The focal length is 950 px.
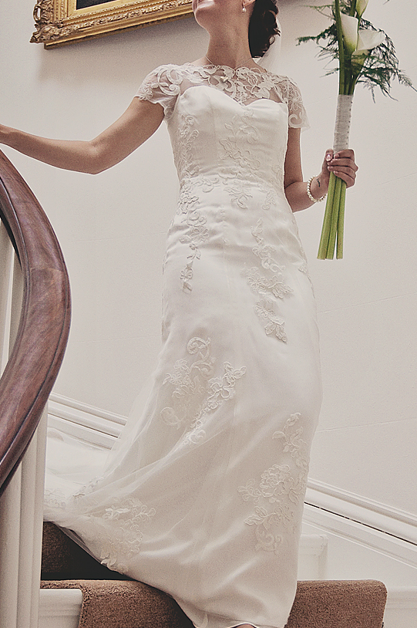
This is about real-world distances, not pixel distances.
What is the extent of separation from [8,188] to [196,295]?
2.07ft

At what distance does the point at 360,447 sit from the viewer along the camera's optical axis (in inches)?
129

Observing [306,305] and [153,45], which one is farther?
[153,45]

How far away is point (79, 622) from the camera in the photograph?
85.3 inches

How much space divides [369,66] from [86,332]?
183 centimetres

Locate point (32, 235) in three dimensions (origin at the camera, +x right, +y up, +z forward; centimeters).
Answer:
(-34, 15, 185)

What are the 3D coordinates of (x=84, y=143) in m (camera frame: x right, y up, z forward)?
(-0.34, 0.47, 2.58)

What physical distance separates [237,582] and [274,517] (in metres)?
0.17

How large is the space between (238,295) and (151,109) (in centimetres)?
62

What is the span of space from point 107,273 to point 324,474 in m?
1.24

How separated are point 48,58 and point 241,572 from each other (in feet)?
8.64

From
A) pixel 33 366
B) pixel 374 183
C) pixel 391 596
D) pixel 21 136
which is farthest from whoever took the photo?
pixel 374 183

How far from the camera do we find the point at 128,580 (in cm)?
235

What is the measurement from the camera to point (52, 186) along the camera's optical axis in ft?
13.2

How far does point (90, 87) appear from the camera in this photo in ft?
13.2

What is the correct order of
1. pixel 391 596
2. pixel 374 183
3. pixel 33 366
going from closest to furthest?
pixel 33 366, pixel 391 596, pixel 374 183

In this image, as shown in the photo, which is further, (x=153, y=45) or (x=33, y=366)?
(x=153, y=45)

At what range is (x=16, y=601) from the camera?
149 cm

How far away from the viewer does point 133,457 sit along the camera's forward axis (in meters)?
2.40

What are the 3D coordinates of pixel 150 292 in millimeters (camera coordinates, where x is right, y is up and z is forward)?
(-231, 86, 3809)

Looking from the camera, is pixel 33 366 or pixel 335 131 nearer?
pixel 33 366

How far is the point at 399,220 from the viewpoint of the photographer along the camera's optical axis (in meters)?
3.30

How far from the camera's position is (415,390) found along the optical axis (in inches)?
124
